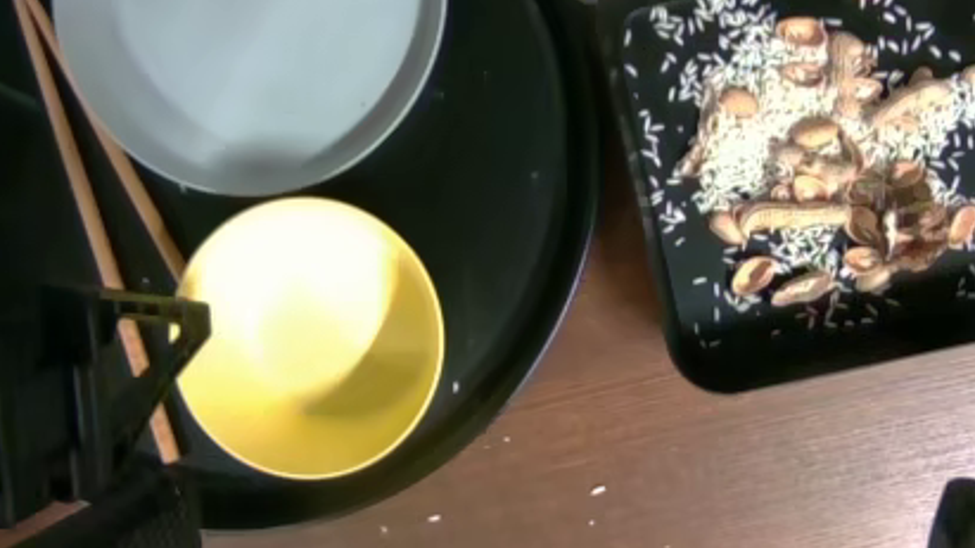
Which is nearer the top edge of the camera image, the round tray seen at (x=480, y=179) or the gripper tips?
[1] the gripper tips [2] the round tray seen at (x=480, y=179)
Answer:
2
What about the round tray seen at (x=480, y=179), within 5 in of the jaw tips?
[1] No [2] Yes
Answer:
1
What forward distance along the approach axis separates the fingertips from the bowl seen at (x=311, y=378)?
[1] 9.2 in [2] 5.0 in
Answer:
1
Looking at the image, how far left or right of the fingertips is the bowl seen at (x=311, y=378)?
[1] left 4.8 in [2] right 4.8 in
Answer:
1
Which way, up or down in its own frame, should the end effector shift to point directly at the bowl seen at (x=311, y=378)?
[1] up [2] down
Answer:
2
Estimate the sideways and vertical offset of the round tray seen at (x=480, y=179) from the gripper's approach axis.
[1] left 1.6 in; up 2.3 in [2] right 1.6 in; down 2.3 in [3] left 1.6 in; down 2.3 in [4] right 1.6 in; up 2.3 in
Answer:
3
